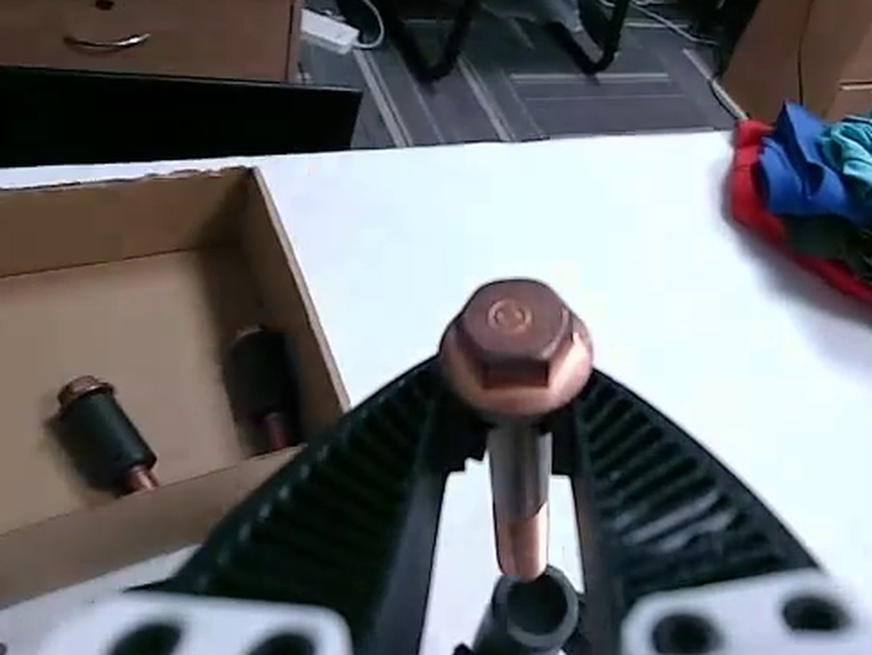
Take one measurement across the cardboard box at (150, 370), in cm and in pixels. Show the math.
Real span ~ 15.7 cm
Edge pixels: (133, 180), (167, 548)
Apparent span = sqrt((167 - 133)**2 + (548 - 180)**2) = 370 px
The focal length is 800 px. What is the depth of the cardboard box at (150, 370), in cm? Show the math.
Distance = focal length * real span / apparent span = 800 * 15.7 / 370 = 33.9 cm
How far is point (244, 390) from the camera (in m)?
0.337
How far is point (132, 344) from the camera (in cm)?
34.9
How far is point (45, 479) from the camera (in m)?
0.299
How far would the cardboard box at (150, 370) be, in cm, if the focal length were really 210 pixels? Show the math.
Distance = focal length * real span / apparent span = 210 * 15.7 / 370 = 8.9 cm
